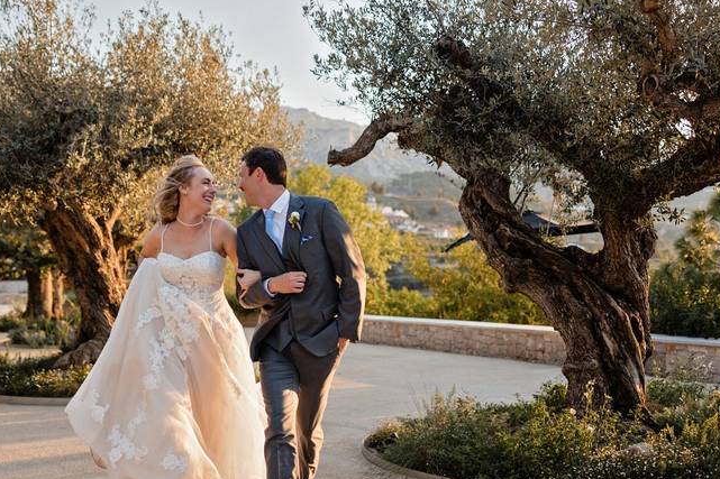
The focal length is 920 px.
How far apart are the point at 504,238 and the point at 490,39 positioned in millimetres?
1795

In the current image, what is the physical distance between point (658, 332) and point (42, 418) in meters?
9.57

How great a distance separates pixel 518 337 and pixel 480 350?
99 cm

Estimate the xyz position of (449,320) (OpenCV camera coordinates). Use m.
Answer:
(1.83, 1.65, 18.96)

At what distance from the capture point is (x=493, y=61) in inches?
292

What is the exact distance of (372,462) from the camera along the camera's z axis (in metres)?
7.90

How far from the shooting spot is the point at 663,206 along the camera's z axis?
27.4ft

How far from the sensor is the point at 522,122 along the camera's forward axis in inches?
294

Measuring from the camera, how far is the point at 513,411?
8.62 m

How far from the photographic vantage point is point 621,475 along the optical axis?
6384mm

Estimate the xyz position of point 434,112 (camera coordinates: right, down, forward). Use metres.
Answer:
(0.61, -1.04, 7.62)

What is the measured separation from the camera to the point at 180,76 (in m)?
12.5

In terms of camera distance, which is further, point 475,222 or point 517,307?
point 517,307

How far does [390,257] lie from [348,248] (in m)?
48.0

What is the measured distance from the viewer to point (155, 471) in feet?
17.0

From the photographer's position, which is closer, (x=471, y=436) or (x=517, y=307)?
(x=471, y=436)

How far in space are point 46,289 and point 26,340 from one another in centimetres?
720

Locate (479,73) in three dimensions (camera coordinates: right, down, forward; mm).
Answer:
(953, -1332, 7426)

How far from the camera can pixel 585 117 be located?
7.29 m

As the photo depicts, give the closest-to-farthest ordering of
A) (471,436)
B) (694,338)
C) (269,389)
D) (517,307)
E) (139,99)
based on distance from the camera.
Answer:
(269,389) → (471,436) → (139,99) → (694,338) → (517,307)

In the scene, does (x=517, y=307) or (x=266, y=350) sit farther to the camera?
(x=517, y=307)

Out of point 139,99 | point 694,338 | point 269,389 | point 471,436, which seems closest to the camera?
point 269,389

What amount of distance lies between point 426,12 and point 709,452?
160 inches
